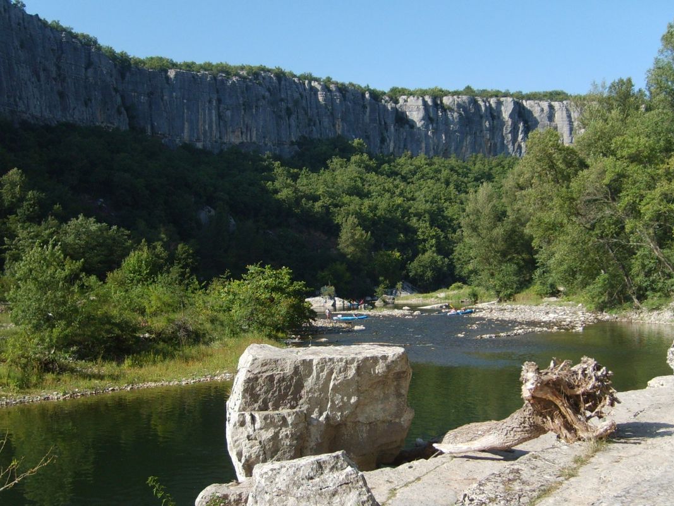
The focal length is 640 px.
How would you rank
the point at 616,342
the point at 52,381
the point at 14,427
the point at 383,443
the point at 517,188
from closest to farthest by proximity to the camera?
the point at 383,443 < the point at 14,427 < the point at 52,381 < the point at 616,342 < the point at 517,188

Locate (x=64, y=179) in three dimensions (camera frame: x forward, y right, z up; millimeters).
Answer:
(58672, -24994, 6739)

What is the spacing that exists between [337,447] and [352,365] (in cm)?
141

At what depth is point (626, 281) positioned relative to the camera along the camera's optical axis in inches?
1539

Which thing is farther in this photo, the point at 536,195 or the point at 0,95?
the point at 0,95

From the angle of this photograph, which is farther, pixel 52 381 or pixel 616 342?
pixel 616 342

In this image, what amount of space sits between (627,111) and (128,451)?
135 feet

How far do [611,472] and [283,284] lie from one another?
84.5 ft

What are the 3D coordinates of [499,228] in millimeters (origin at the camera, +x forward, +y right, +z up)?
(57323, 14443, 2156)

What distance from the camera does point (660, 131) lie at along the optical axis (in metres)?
37.8

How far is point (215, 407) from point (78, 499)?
6205mm

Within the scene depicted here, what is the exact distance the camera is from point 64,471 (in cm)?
1221

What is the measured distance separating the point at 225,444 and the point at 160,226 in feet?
159

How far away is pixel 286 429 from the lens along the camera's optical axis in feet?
31.8

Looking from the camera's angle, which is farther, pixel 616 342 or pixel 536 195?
pixel 536 195

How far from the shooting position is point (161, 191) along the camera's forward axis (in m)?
67.3

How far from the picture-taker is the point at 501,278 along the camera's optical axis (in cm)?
5475

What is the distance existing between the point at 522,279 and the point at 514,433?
154 feet

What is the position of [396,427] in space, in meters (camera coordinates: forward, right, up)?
(10.60, 0.97, -2.87)

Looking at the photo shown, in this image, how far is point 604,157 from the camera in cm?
4098

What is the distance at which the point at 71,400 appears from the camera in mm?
18182

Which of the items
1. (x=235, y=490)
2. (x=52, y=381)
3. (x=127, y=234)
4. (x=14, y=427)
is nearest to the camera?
(x=235, y=490)

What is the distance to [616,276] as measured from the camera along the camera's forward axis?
40015 mm
